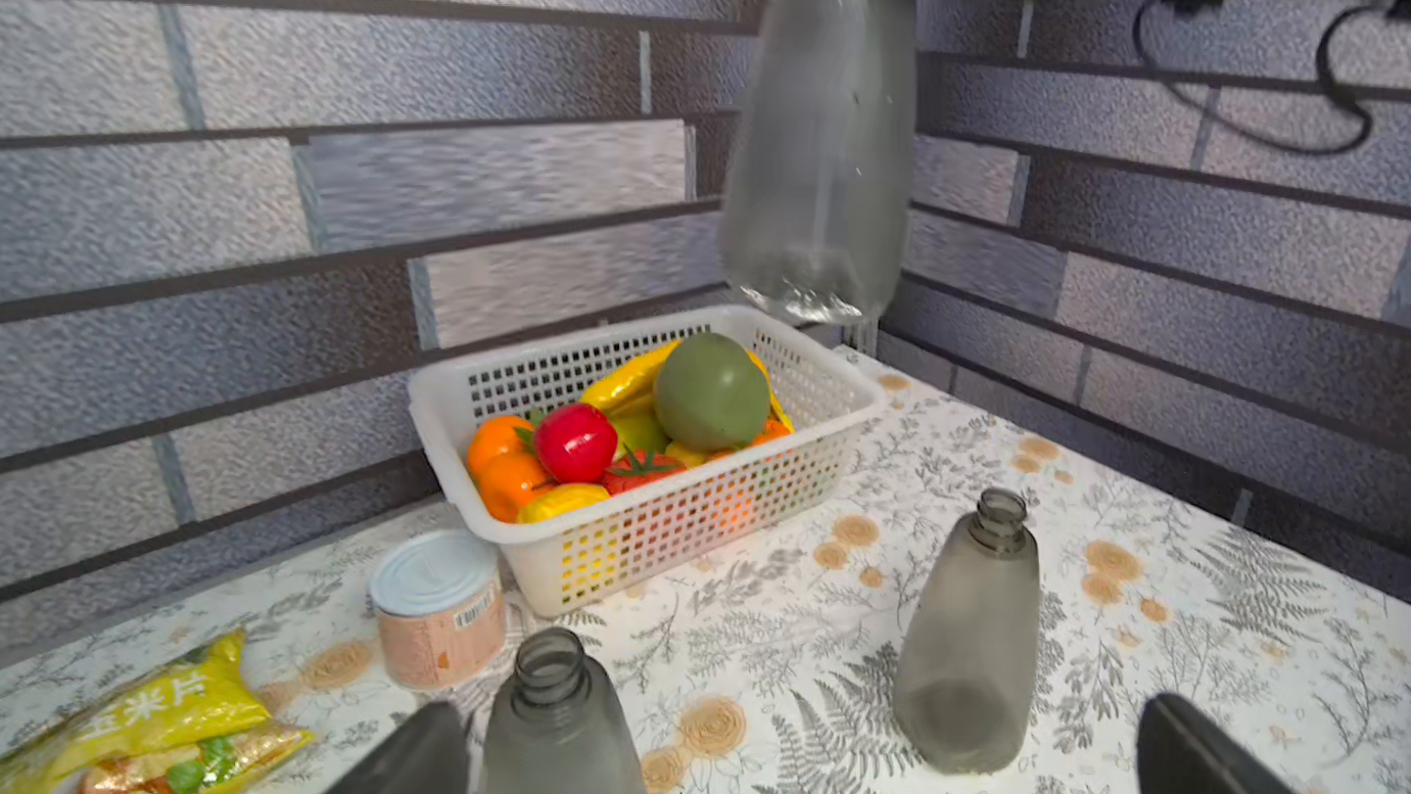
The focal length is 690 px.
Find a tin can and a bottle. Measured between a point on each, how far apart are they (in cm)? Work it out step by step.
Tin can: at (431, 589), depth: about 43.2 cm
Bottle: at (962, 687), depth: about 39.4 cm
Gap across the image: about 32.6 cm
Depth gap = 43.2 - 39.4 = 3.8 cm
Distance = sqrt(gap across the image^2 + depth gap^2) = sqrt(32.6^2 + 3.8^2) = 32.8 cm
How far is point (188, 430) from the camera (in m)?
0.51
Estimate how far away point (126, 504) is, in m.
0.49
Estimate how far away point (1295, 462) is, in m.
0.66
